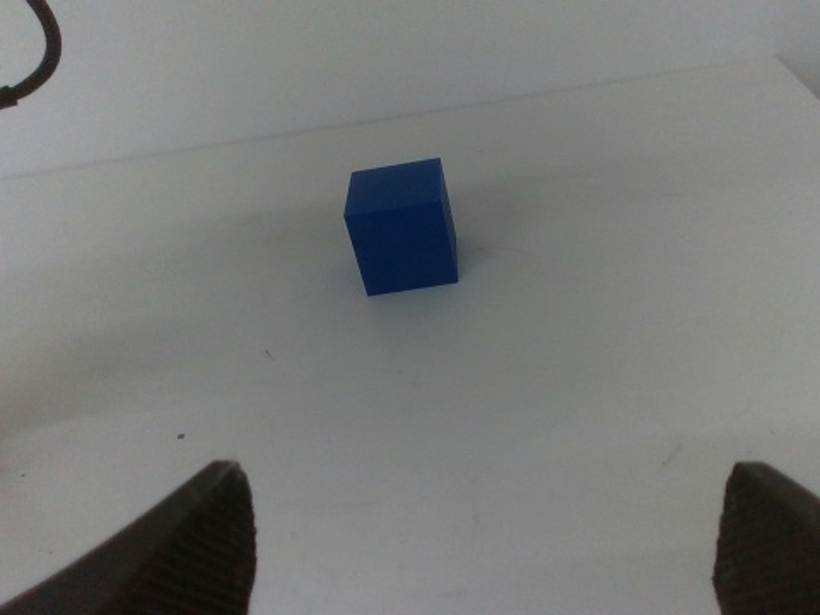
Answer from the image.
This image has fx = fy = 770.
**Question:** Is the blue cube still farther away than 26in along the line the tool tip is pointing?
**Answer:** No

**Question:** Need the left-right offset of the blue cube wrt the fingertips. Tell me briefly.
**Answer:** Just about 1.3in left.

